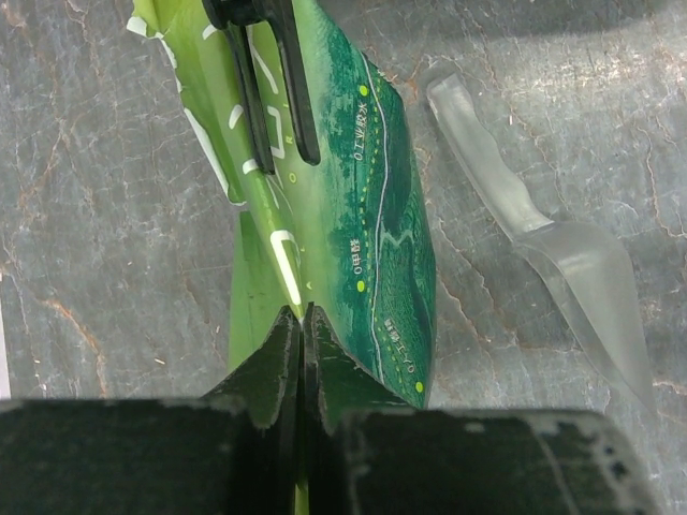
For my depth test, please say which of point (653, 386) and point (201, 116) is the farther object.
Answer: Point (653, 386).
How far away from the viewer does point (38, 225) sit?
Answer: 410 mm.
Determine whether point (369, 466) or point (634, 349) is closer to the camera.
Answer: Point (369, 466).
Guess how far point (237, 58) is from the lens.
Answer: 131 mm.
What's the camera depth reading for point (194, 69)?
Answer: 145 mm.
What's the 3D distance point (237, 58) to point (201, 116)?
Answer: 27 mm.
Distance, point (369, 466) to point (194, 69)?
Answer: 144 mm.
